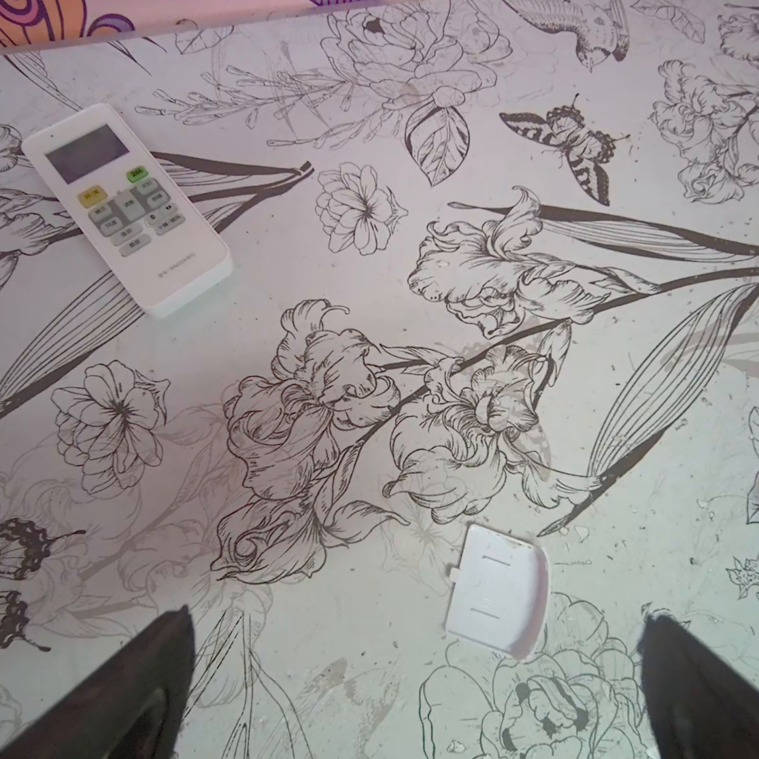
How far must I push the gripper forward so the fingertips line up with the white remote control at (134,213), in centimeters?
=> It's 20.3 centimeters.
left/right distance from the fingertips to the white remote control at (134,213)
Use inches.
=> Roughly 5.9 inches to the left.
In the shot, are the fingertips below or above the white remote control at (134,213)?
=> The fingertips appear below the white remote control at (134,213) in the shot.
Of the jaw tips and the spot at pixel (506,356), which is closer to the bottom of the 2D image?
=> The jaw tips are closer to the bottom edge than the spot at pixel (506,356).
